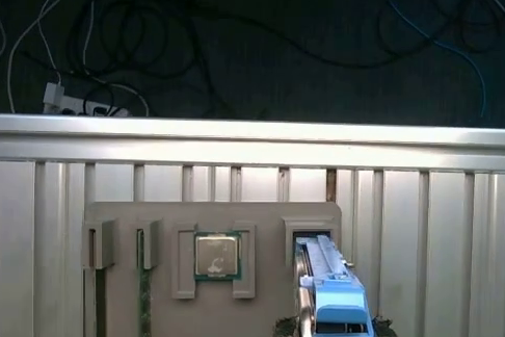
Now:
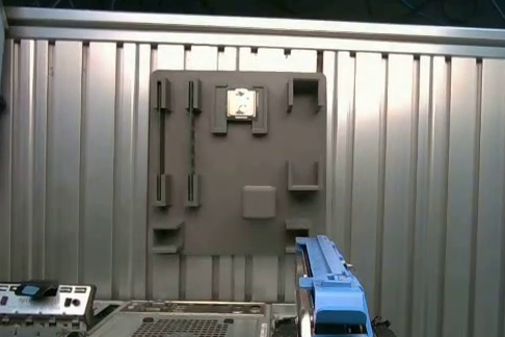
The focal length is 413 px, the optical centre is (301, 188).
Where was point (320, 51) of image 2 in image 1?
[329, 169]
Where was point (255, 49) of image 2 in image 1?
[237, 167]
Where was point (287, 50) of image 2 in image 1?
[283, 168]
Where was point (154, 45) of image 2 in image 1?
[90, 163]
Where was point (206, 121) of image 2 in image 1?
[165, 279]
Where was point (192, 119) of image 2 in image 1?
[143, 281]
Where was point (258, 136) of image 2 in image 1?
[241, 301]
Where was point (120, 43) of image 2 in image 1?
[40, 161]
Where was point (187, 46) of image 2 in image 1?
[138, 164]
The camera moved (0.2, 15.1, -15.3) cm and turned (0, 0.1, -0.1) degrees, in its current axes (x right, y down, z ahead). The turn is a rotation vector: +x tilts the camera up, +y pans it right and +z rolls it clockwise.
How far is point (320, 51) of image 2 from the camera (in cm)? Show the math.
Match in image 1: (329, 169)
Lens distortion: small
Corrected for the turn = (329, 169) rotated by (0, -0.1, 0.1) degrees = (328, 169)
Disparity in y = 169 - 51 = 118 px
Pixels from centre = 169 - 188 = -19 px
Depth = (focal length * move down - pixels from centre * move ahead) / disparity = (413 * 15.1 - (-19) * (-15.3)) / 118 = (6236.3 - 290.7) / 118 = 5945.6 / 118 = 50.4 cm
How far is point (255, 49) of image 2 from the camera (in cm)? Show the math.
Match in image 1: (237, 167)
Lens distortion: small
Corrected for the turn = (237, 167) rotated by (0, -0.1, 0.1) degrees = (236, 167)
Disparity in y = 167 - 49 = 118 px
Pixels from centre = 167 - 188 = -21 px
Depth = (focal length * move down - pixels from centre * move ahead) / disparity = (413 * 15.1 - (-21) * (-15.3)) / 118 = (6236.3 - 321.3) / 118 = 5915 / 118 = 50.1 cm
